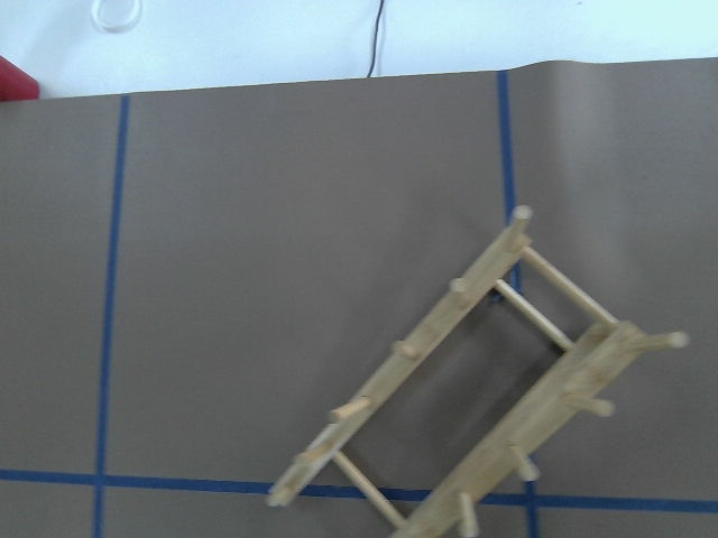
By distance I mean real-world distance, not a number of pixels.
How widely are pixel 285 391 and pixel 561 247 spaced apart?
0.935 feet

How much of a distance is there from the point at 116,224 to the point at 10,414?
8.61 inches

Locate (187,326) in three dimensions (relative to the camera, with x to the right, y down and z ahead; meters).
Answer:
(-0.169, 0.054, 0.514)

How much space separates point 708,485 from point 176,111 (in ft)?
1.974

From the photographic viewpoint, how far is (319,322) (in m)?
0.490

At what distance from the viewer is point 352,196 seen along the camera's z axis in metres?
0.507

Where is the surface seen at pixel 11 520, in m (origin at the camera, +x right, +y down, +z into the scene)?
(-0.341, 0.244, 0.508)

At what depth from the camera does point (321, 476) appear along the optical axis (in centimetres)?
46.5

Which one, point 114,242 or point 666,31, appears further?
point 666,31

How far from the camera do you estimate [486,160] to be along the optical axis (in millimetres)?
493

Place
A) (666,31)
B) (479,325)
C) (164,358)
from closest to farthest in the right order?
(479,325) → (164,358) → (666,31)

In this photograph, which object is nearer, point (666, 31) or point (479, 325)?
point (479, 325)

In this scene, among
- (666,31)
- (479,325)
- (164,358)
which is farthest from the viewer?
(666,31)

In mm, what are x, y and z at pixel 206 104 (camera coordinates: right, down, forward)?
(-160, -175, 547)

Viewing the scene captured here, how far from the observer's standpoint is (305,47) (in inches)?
25.83

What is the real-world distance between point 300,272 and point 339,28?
0.344m

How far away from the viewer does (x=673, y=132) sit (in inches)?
18.55

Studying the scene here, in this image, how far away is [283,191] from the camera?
0.519 meters

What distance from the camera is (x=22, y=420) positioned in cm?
52.3

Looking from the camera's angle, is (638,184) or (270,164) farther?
(270,164)

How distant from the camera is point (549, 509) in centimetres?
43.6

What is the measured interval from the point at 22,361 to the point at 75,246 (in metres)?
0.130

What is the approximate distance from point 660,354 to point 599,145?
19.4 centimetres
